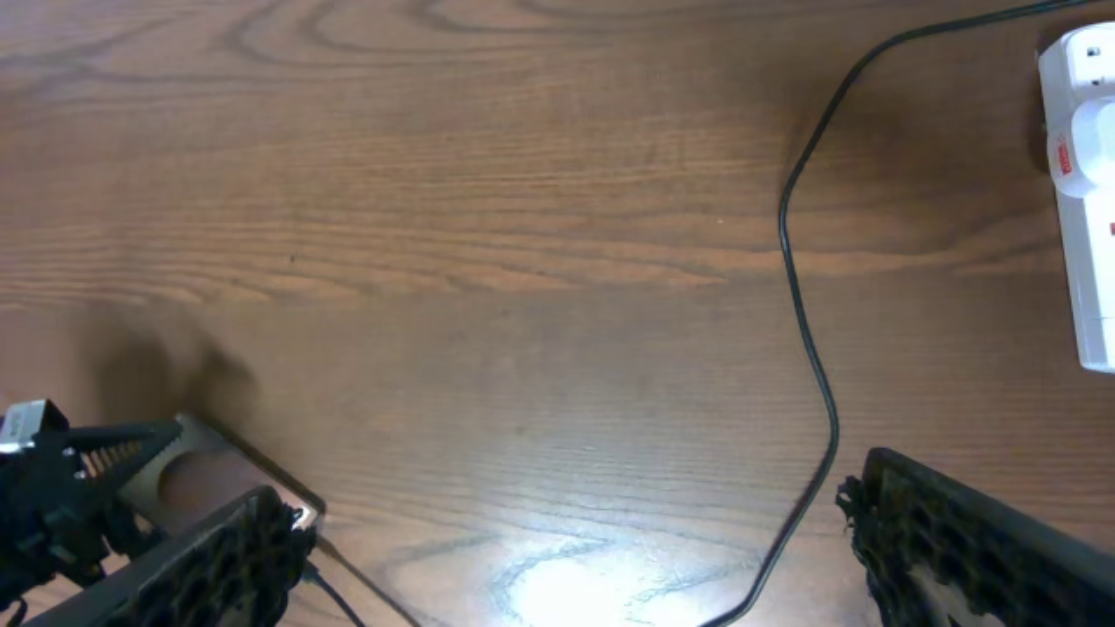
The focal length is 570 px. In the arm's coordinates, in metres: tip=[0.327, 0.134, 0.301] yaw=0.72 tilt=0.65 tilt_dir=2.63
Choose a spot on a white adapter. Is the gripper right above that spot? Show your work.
White adapter: at (1077, 60)
Spot straight below the gripper: (663, 439)
Gap right in the image ≈ 0.249 m
Gap up in the image ≈ 0.225 m
Image right, in the arm's axes = (cos(yaw), sin(yaw)) = (cos(0.72), sin(0.72)) = (0.752, 0.659)
Image up, in the arm's axes = (-sin(yaw), cos(yaw)) = (-0.659, 0.752)
Move = gap right × image right + gap up × image up = 0.249 × (0.752, 0.659) + 0.225 × (-0.659, 0.752) = (0.039, 0.333) m
Target = tip + move = (0.327, 0.134) + (0.039, 0.333) = (0.366, 0.467) m
Distance to move = √(0.039² + 0.333²) = 0.335 m
Lined up (within 0.02 m)? 0.335 ≥ 0.02, so no
